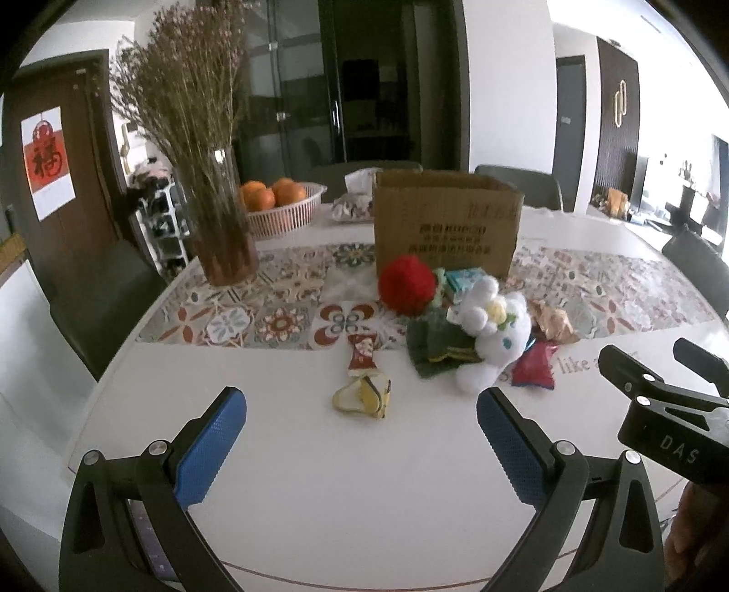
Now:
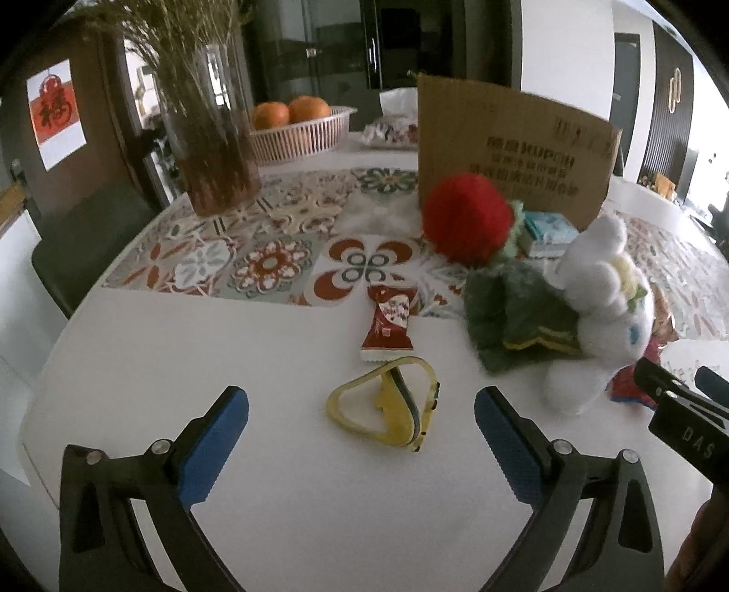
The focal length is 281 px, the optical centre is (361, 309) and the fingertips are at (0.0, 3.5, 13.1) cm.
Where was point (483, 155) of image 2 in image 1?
[418, 238]
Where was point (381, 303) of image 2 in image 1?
[356, 344]
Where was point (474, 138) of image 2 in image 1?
[411, 227]
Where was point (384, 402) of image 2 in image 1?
[362, 394]
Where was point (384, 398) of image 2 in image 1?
[362, 392]
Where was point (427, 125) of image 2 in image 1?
[379, 221]
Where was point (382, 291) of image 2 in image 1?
[356, 337]
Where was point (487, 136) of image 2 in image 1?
[419, 224]
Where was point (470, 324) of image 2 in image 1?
[410, 351]
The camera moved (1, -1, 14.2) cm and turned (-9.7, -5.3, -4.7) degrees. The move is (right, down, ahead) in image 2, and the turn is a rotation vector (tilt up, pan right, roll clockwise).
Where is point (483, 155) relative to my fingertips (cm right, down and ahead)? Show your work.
In image 1: (418, 238)
Lens distortion: too large to triangulate
Depth ≈ 23.2 cm
Right of the camera ≈ 12.3 cm
Down from the camera ≈ -15.5 cm
From the fingertips = (right, down, depth) - fingertips = (12.3, -15.5, 23.2) - (0.0, 3.5, 13.1) = (12.3, -19.0, 10.1) cm
If I closed now, would that point be between the fingertips? no
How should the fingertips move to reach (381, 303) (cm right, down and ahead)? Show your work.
In image 1: (356, 344)
Lens distortion: small
Without the rotation = (356, 344) rotated by (9.7, 5.3, 4.7) degrees = (381, 297)
Parallax in y = 297 - 303 = -6 px, too small to triangulate
Depth ≈ 18.5 cm
Right of the camera = (x - centre x) × depth / focal length = (381 - 361) × 18.5 / 281 = 1.3 cm
Down from the camera = (y - centre y) × depth / focal length = (303 - 309) × 18.5 / 281 = -0.4 cm
From the fingertips = (right, down, depth) - fingertips = (1.3, -0.4, 18.5) - (0.0, 3.5, 13.1) = (1.3, -3.9, 5.4) cm
If I closed now, would that point be between the fingertips? no
